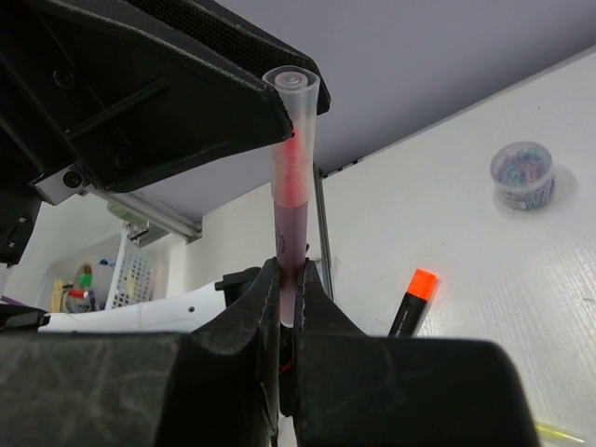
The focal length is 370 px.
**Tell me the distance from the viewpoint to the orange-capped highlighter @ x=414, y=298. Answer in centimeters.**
42.6cm or so.

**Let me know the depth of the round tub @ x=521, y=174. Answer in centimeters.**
The depth is 38.4cm.

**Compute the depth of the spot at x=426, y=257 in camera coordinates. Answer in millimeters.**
457mm from the camera.

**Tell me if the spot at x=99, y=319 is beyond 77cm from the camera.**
nope

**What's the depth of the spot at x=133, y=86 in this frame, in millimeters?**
The camera is 101mm from the spot at x=133, y=86.

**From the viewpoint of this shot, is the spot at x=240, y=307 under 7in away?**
yep

